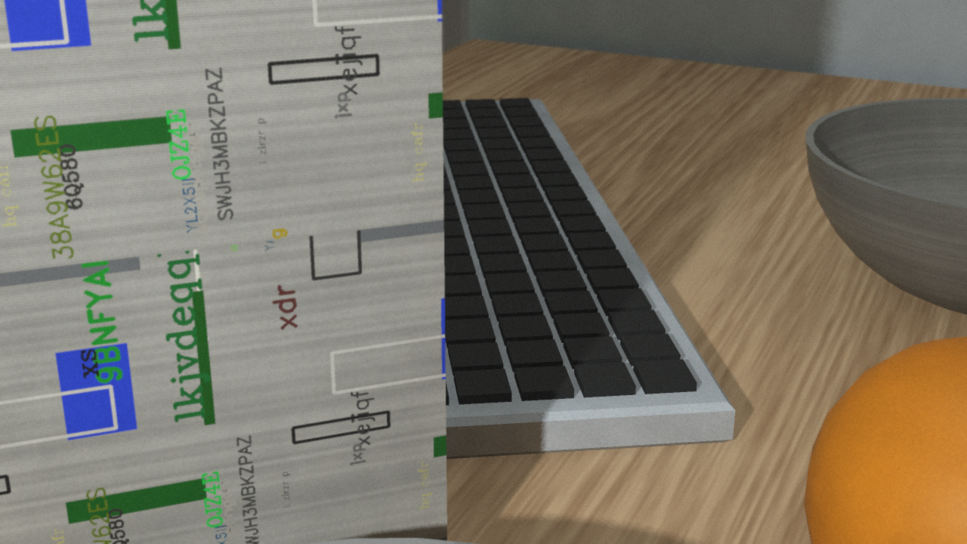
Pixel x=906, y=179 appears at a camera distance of 0.539 m.
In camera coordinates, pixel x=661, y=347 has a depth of 0.405 m.
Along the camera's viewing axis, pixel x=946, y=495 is 0.251 m out.
